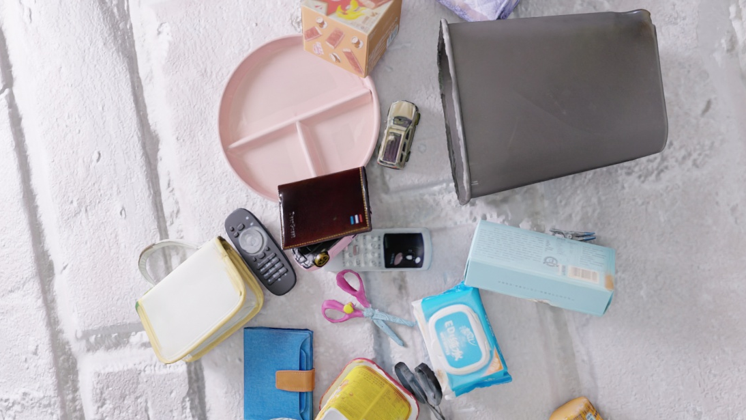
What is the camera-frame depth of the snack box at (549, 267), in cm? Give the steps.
Edge pixels: (469, 252), (614, 284)
Actual size across the view ≈ 18.2 cm
Apparent size = sqrt((614 - 469)^2 + (284 - 252)^2) = 148 px
Focal length ≈ 630 px
Depth = focal length * actual size / apparent size = 630 * 18.2 / 148 = 77.5 cm
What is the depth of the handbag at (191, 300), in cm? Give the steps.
Edge pixels: (148, 339), (247, 266)
Actual size across the view ≈ 17.2 cm
Apparent size = sqrt((247 - 148)^2 + (339 - 266)^2) = 123 px
Depth = focal length * actual size / apparent size = 630 * 17.2 / 123 = 88.1 cm
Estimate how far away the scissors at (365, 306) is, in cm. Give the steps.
Edge pixels: (321, 306), (405, 345)
Actual size across the view ≈ 12.4 cm
Apparent size = sqrt((405 - 321)^2 + (345 - 306)^2) = 93 px
Depth = focal length * actual size / apparent size = 630 * 12.4 / 93 = 84.0 cm
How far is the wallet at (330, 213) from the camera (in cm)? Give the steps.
Edge pixels: (280, 219), (369, 199)
Actual size across the view ≈ 11.7 cm
Apparent size = sqrt((369 - 280)^2 + (219 - 199)^2) = 91 px
Depth = focal length * actual size / apparent size = 630 * 11.7 / 91 = 81.0 cm
